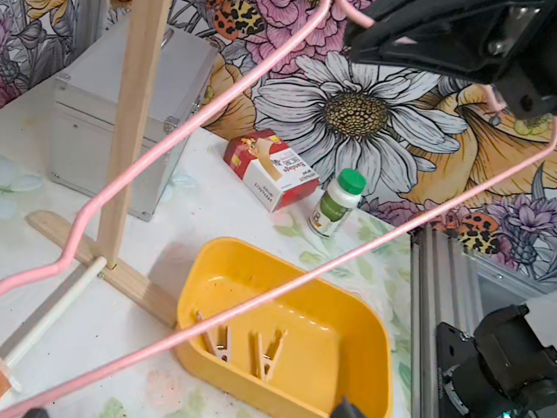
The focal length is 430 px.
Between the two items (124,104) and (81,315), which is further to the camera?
(81,315)

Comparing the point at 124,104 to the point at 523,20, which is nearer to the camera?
the point at 523,20

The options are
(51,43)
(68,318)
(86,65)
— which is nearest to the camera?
(68,318)

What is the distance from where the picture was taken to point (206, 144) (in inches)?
30.32

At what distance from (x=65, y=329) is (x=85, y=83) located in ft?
0.89

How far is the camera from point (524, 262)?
2.867 ft

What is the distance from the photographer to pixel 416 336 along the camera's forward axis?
0.67 meters

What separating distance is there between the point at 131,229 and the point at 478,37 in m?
0.48

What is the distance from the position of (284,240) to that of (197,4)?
411 mm

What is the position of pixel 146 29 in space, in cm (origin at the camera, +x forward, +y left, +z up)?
(32.3, 10.6, 13.4)

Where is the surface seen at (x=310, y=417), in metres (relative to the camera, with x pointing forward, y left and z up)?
(0.454, -0.026, -0.194)

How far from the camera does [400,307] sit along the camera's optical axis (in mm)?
697

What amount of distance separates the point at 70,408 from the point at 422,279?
1.867 feet

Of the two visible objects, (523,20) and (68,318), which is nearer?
(523,20)

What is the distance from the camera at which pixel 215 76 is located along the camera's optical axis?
800mm

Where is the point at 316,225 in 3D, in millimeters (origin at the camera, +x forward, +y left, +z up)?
(719, -53, -24)

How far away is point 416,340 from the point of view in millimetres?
661

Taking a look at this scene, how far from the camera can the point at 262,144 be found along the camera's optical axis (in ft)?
2.50

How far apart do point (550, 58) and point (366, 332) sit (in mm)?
412

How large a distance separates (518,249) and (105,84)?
29.53 inches

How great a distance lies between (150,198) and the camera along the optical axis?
1.870 feet

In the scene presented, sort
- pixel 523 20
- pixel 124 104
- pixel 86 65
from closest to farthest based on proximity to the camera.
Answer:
pixel 523 20 → pixel 124 104 → pixel 86 65

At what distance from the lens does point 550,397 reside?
20.56 inches
